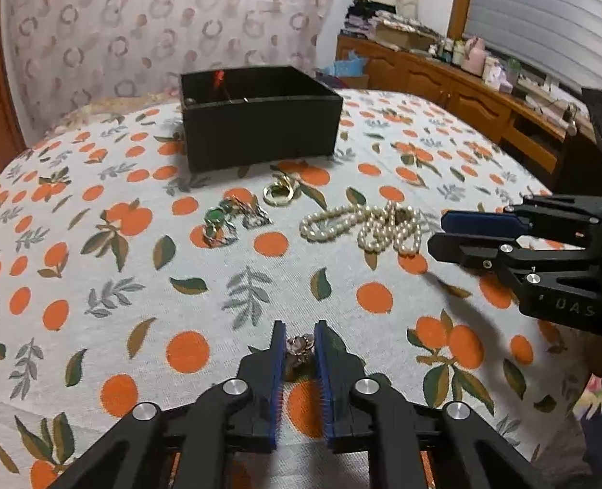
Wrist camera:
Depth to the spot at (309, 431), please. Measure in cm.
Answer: 10.5 cm
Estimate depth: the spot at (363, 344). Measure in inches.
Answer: 5.3 in
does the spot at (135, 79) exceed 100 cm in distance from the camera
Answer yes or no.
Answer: Yes
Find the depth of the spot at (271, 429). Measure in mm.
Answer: 65 mm
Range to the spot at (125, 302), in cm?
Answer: 13.6 cm
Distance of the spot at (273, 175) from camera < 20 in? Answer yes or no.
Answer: Yes
